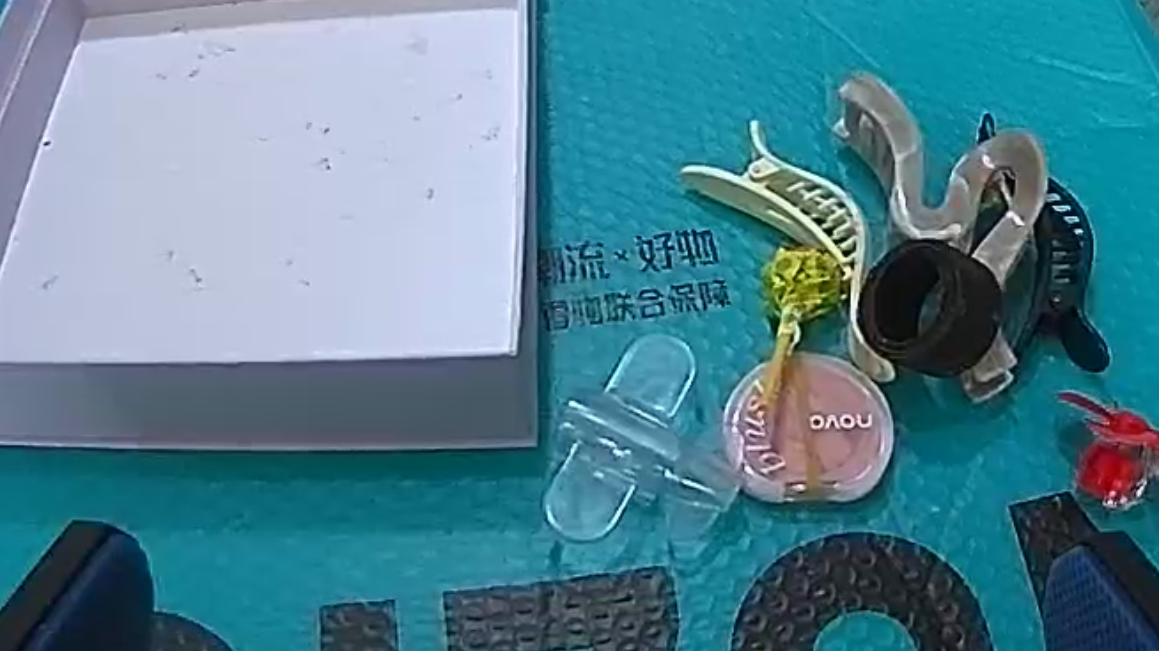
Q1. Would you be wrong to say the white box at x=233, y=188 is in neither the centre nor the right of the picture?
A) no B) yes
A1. A

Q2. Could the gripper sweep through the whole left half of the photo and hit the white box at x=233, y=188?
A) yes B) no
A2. A

